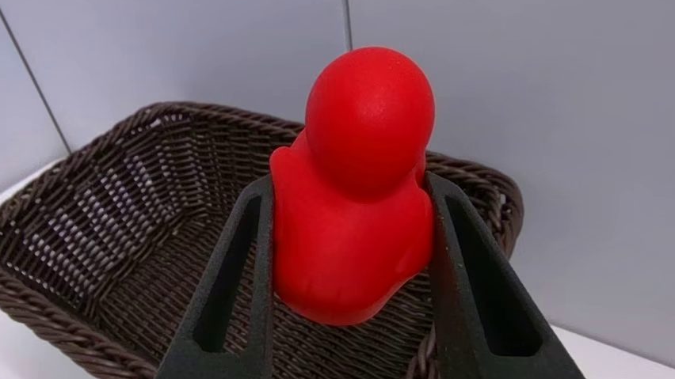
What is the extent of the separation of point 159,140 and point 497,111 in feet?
0.847

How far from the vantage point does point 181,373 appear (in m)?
0.070

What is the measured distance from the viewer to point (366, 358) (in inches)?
12.27

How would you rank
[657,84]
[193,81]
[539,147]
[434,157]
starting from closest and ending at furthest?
[657,84] → [539,147] → [434,157] → [193,81]

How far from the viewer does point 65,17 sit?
0.437m

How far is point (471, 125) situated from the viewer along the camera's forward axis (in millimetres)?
287

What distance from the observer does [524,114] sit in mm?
267

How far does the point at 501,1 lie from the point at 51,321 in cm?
26.1

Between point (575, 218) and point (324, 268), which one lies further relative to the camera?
point (575, 218)

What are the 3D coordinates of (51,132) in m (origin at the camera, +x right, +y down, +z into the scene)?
(-0.325, -0.065, 0.565)

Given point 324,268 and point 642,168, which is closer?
point 324,268

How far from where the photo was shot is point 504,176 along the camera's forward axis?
28.1cm

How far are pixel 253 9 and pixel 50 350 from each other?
27.7cm

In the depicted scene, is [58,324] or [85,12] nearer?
[58,324]

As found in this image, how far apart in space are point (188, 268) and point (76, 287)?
0.080m

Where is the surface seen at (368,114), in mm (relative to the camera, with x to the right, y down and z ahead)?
(5, -13, 92)

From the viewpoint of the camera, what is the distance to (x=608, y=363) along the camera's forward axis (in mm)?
314

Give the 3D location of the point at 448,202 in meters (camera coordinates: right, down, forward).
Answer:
(0.023, 0.003, 0.111)

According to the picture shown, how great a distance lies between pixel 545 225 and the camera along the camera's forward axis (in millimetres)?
297

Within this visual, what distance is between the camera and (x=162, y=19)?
0.374m

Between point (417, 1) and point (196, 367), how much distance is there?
232 mm

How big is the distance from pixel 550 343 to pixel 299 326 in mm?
274

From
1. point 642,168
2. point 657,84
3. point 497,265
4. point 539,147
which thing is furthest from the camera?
point 539,147
